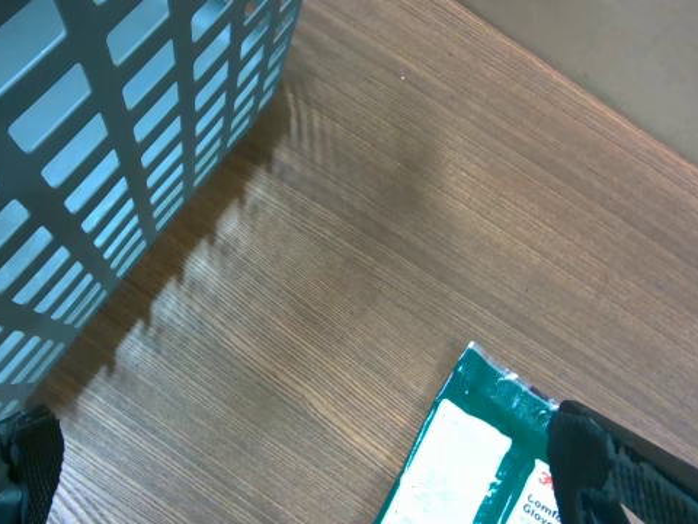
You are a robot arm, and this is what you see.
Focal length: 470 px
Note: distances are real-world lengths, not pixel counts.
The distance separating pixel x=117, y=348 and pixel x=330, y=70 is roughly 28.6cm.
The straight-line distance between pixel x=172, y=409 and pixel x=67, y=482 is 7.3cm.
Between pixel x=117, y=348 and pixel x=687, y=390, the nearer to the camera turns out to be pixel x=117, y=348.
